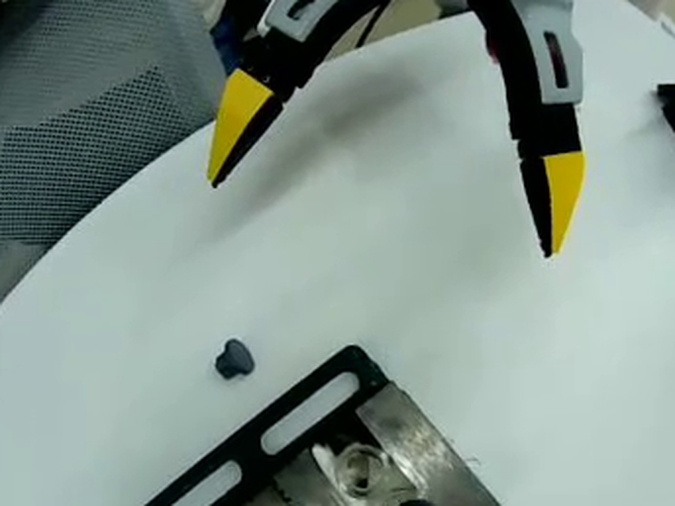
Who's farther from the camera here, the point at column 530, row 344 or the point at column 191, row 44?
the point at column 191, row 44

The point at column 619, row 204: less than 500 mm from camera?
yes

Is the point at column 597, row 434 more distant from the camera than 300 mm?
no

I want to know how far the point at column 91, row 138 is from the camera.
around 265 mm

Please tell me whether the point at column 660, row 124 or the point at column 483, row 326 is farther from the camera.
the point at column 660, row 124

